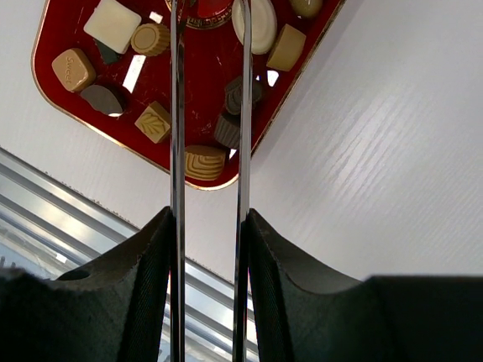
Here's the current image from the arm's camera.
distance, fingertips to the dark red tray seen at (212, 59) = 11.9 cm.
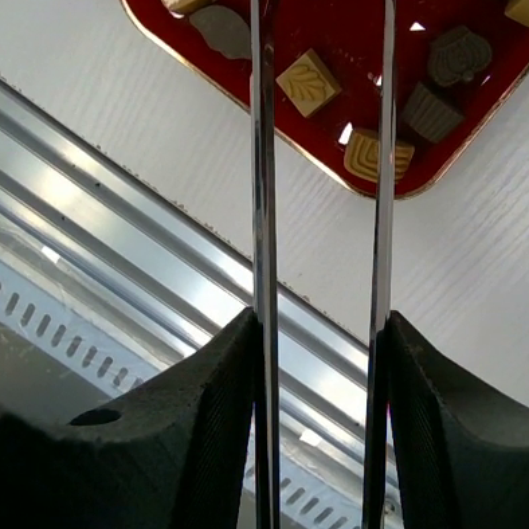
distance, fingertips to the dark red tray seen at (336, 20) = 14.6 cm.
